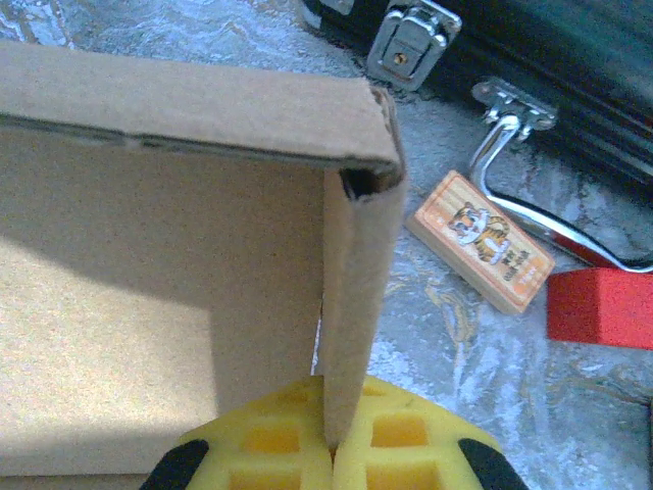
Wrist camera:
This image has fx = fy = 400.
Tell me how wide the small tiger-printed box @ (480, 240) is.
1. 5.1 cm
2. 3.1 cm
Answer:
2.
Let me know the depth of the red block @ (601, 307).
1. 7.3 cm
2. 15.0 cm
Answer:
2.
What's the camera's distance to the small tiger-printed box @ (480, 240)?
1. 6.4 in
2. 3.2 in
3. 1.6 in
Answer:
1.
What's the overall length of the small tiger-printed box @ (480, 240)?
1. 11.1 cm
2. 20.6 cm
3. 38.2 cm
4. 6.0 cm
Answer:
4.
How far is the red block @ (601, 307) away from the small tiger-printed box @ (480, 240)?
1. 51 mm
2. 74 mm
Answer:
1.
